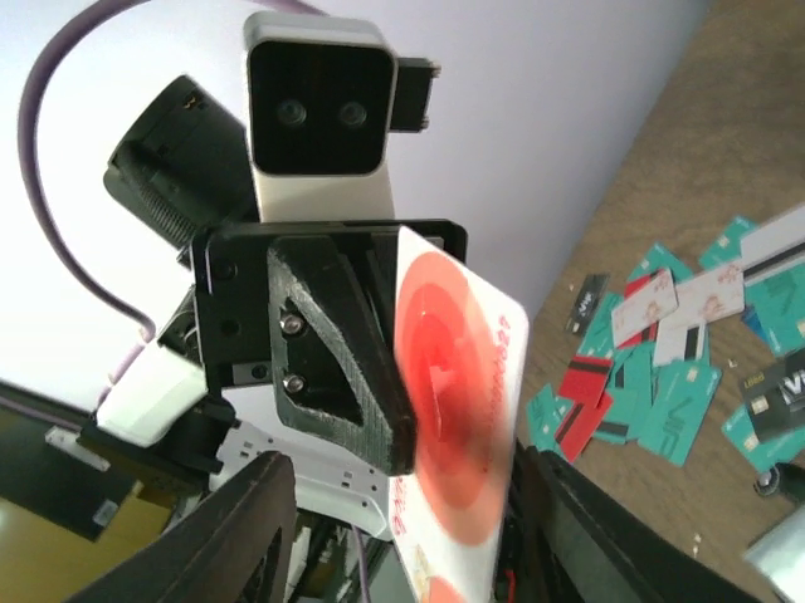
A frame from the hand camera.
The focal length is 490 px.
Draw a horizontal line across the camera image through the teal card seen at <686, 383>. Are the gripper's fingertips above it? No.
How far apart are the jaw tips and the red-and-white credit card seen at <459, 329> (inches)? Around 1.3in, I'd say.
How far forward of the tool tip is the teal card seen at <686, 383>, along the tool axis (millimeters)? About 286mm.
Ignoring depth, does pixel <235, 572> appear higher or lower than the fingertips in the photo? Pixel <235, 572> is lower in the photo.
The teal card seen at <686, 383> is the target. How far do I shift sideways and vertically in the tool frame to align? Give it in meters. Go 0.244m to the right and 0.173m down.
